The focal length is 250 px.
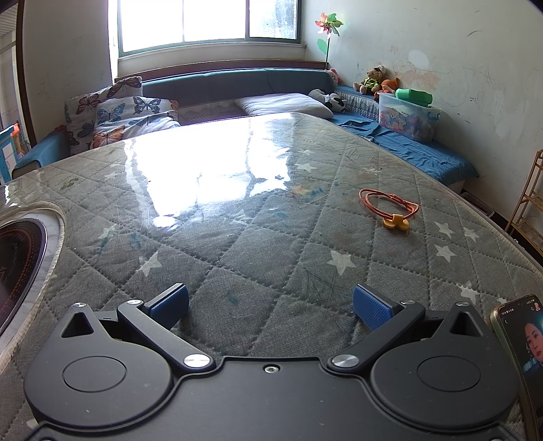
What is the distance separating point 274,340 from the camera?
123 mm

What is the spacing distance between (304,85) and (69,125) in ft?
6.61

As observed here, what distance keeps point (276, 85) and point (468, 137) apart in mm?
1650

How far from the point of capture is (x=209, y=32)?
219.5 centimetres

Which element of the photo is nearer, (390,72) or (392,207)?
(392,207)

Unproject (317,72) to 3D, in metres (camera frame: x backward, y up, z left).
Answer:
(-2.144, 1.467, -0.466)

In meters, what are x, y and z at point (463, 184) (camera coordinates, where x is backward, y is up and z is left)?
(-1.579, 0.304, -1.533)

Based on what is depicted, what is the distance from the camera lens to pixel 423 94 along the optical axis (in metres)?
1.48

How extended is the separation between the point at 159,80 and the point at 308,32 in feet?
6.93

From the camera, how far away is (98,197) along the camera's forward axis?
249mm

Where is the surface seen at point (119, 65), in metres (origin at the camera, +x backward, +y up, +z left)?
(-1.769, 1.496, 1.436)

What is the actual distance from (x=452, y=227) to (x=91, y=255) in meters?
0.35

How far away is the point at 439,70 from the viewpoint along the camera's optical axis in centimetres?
141.1

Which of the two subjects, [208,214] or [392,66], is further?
[392,66]

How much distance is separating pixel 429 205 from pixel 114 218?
1.107ft

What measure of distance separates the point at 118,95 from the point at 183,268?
1786mm

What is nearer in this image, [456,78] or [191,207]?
[191,207]

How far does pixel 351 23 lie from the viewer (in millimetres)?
1947

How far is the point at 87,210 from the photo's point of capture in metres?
0.24

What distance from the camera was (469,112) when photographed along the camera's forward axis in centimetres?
132.2

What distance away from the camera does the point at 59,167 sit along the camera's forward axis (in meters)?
0.36

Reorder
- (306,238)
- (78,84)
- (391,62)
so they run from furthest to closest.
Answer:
(391,62)
(78,84)
(306,238)

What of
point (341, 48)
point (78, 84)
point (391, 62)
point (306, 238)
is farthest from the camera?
point (341, 48)
